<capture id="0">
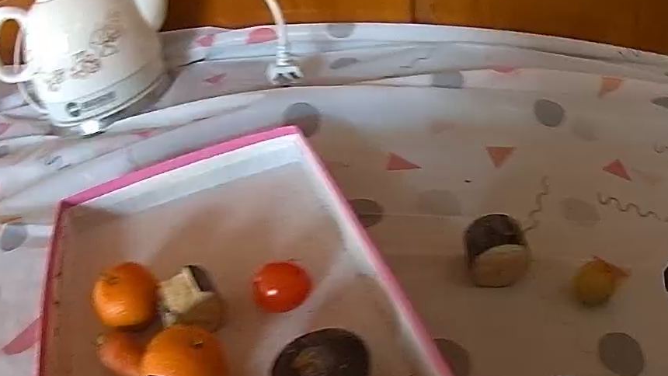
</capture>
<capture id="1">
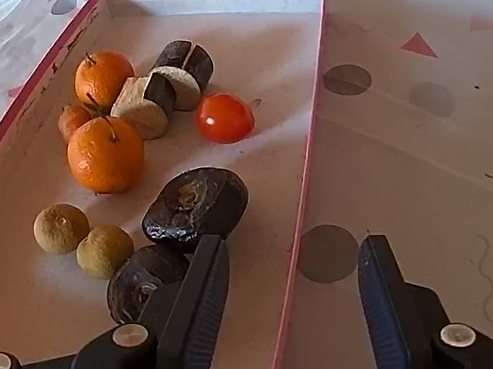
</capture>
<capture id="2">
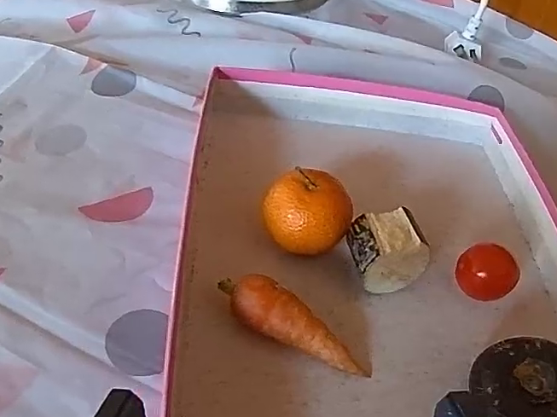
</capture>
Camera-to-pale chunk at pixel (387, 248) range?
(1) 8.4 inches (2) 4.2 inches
1

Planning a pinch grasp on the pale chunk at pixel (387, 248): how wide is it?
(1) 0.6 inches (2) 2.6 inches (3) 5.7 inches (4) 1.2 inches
4

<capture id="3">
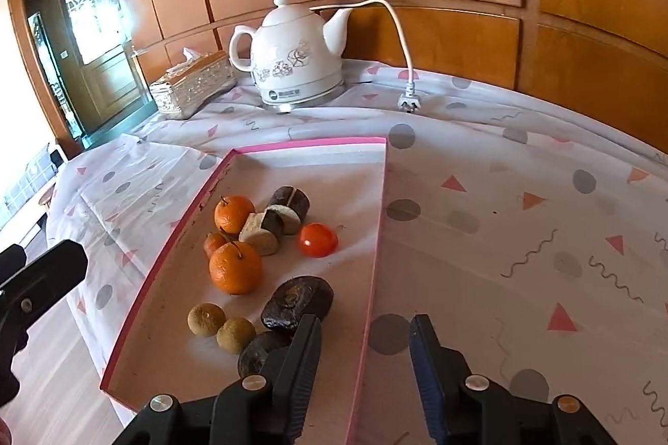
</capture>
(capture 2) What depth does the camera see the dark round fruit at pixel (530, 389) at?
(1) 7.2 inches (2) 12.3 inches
1

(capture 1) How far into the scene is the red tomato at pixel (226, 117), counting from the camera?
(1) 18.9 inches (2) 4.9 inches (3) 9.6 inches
3

